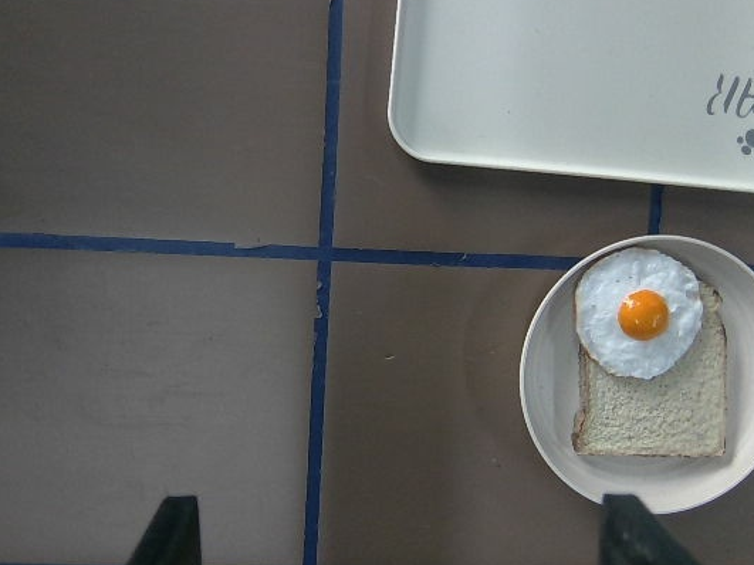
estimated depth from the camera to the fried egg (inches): 17.8
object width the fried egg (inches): 3.5
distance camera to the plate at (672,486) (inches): 18.8
